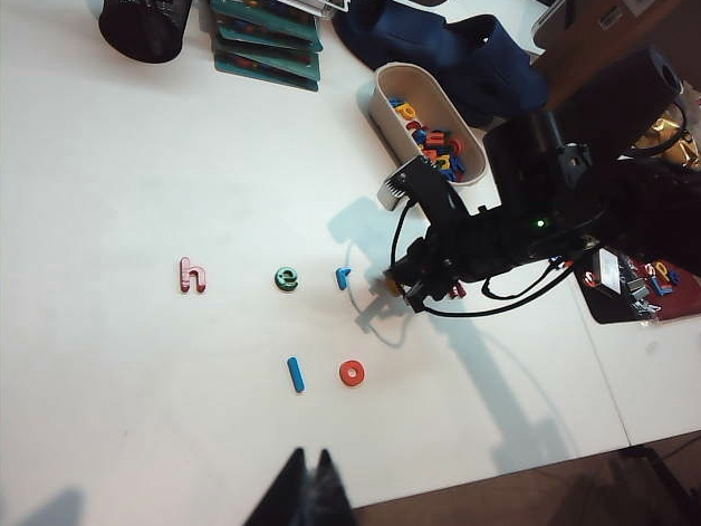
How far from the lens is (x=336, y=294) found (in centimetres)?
52.2

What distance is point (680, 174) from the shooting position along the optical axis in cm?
33.3

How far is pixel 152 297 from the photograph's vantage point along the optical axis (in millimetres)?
438

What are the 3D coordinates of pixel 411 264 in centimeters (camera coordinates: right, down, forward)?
(5.7, 0.1, 47.5)

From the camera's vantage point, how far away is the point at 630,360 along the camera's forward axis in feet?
2.256

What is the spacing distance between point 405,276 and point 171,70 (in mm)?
340

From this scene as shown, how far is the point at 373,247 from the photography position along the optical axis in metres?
0.573

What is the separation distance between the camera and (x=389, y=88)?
0.682 m

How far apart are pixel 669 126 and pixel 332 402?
88.1cm

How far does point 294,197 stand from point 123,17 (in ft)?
0.809

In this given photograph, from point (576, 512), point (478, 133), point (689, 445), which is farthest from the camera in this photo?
point (689, 445)

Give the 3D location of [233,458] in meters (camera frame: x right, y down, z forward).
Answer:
(-0.093, 0.156, 0.408)

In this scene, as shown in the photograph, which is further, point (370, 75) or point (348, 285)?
point (370, 75)

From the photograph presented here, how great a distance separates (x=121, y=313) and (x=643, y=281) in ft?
2.404

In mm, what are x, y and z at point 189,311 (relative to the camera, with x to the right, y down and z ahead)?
(-141, 42, 446)

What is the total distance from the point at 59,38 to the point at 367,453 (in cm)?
50.3

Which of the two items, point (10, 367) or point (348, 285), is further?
point (348, 285)

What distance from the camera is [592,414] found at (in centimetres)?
61.0

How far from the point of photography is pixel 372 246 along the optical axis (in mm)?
573

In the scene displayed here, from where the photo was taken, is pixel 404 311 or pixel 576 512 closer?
pixel 404 311

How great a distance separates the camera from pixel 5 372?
0.367 metres

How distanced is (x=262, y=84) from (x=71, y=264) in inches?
12.24

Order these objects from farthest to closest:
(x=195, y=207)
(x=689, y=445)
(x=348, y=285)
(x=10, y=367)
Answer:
(x=689, y=445) → (x=348, y=285) → (x=195, y=207) → (x=10, y=367)
